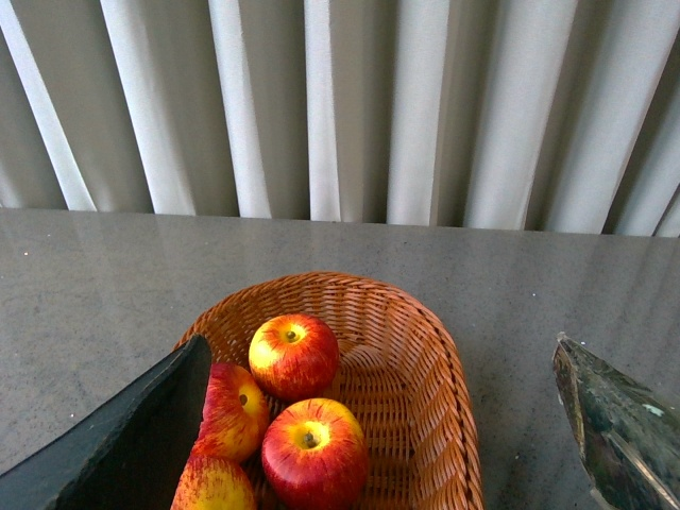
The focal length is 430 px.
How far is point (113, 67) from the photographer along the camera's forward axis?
2.050 feet

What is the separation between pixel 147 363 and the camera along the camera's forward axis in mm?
433

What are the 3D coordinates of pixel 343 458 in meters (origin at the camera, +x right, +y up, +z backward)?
(0.003, -0.119, -0.255)

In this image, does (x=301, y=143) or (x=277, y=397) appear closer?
(x=277, y=397)

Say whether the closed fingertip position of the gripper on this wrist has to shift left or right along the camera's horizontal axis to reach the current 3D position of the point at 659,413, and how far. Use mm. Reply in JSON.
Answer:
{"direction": "right", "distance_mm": 46}

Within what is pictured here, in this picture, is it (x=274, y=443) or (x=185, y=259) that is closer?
(x=274, y=443)

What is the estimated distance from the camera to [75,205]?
29.22 inches

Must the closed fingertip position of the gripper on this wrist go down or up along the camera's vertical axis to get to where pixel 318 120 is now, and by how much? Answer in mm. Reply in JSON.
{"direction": "up", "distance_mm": 219}

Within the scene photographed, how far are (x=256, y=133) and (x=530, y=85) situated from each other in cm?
37.8

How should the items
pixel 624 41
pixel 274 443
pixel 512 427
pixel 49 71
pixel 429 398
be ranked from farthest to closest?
pixel 49 71 > pixel 624 41 > pixel 512 427 > pixel 429 398 > pixel 274 443

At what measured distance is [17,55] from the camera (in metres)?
0.573

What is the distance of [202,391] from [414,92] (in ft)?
1.813

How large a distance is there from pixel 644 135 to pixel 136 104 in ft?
2.383

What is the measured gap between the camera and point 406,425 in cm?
34.3

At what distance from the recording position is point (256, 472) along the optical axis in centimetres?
30.0

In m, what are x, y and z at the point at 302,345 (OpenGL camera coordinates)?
(-0.029, -0.066, -0.330)

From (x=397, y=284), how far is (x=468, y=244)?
0.515 feet

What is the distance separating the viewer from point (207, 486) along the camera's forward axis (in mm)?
229

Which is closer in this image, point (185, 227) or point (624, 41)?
point (624, 41)

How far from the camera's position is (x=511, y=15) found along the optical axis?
513mm

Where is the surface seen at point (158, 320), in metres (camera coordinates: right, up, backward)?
(-0.210, -0.069, -0.493)

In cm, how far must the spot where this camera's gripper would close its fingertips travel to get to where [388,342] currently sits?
31.8

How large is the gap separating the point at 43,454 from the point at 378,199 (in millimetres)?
659

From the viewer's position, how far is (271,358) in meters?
0.326

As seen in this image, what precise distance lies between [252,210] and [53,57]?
0.342m

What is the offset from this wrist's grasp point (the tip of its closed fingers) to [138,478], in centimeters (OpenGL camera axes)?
(-4.3, -1.5, 3.1)

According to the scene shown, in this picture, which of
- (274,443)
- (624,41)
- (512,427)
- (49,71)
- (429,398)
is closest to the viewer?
(274,443)
